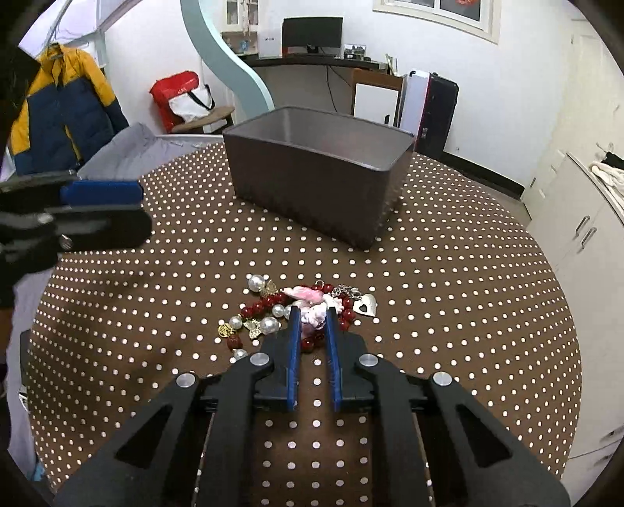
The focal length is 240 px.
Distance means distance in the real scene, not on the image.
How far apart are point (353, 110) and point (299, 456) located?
160.2cm

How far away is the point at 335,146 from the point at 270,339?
7.86 inches

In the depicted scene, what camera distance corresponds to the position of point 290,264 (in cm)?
16.6

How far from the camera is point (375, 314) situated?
14.1 centimetres

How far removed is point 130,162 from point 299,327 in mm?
1023

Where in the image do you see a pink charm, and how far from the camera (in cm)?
(314,317), 11.8 cm

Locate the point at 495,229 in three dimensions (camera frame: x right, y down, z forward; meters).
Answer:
(0.187, -0.026, 0.194)

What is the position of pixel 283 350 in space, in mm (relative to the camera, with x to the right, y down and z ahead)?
(-11, 36, 86)

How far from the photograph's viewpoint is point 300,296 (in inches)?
5.29

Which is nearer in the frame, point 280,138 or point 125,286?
point 125,286

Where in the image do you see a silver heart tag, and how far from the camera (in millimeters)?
(364, 306), 144 millimeters

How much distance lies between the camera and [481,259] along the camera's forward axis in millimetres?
170

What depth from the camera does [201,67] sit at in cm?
133.6

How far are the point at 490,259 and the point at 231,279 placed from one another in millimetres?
212

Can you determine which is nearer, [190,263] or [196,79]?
[190,263]

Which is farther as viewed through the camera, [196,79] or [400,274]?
[196,79]

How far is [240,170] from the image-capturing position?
0.628 feet

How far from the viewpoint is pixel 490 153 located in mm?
1528

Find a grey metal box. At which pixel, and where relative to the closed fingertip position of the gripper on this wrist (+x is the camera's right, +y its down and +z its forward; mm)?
(312, 183), offset (-1, -85, 29)

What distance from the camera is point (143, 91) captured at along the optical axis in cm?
99.4
